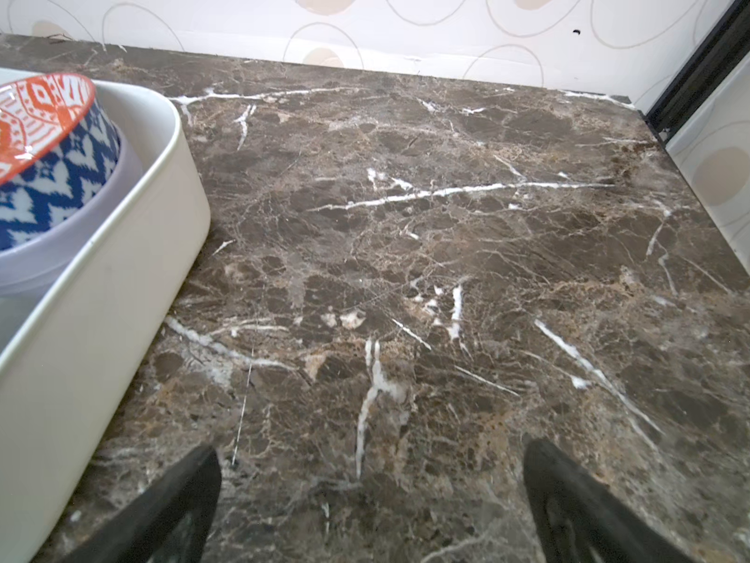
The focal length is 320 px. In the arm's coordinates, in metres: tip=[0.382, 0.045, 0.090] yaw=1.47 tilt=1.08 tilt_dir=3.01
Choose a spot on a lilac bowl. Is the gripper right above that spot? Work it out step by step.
Lilac bowl: pixel (45, 263)
Going straight down, the gripper lands at: (363, 482)
Offset right in the image ≈ -0.156 m
Offset up in the image ≈ 0.082 m
Image right, in the arm's axes = (cos(yaw), sin(yaw)) = (cos(1.47), sin(1.47)) = (0.101, 0.995)
Image up, in the arm's axes = (-sin(yaw), cos(yaw)) = (-0.995, 0.101)
Move = offset right * image right + offset up * image up = -0.156 * (0.101, 0.995) + 0.082 * (-0.995, 0.101) = (-0.097, -0.147) m
Target = tip + move = (0.382, 0.045) + (-0.097, -0.147) = (0.285, -0.102) m
Length of the move = sqrt((-0.097)^2 + (-0.147)^2) = 0.176 m
Lined up (within 0.02 m)? 0.176 >= 0.02, so no
